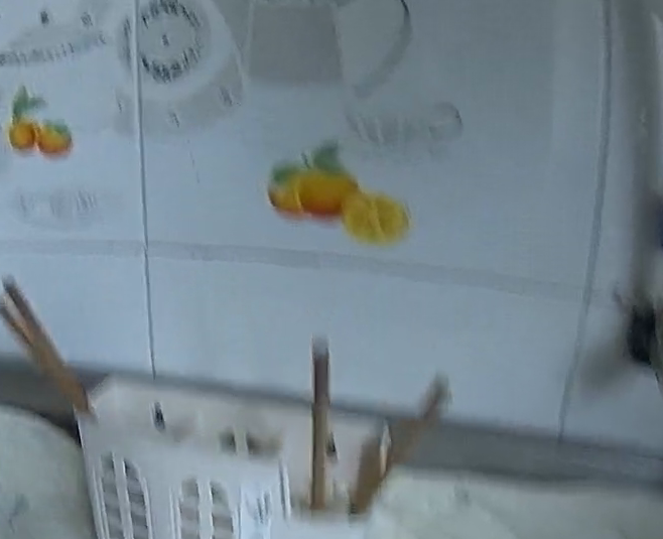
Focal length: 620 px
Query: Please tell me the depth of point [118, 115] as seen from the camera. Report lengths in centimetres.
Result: 44.7 cm
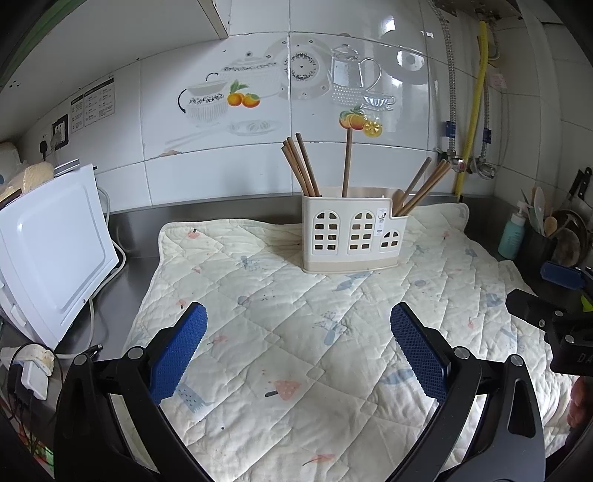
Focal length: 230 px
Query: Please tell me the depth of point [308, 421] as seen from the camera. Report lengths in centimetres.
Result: 17.6 cm
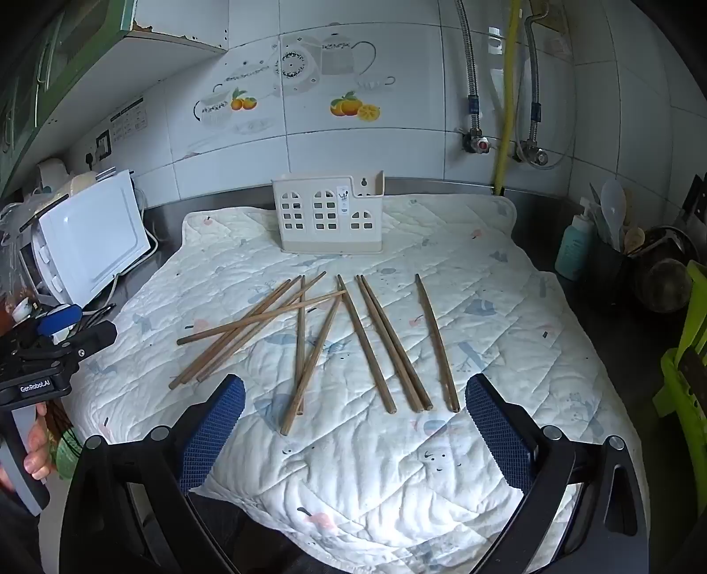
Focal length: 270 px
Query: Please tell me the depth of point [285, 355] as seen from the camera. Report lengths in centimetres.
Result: 29.1 cm
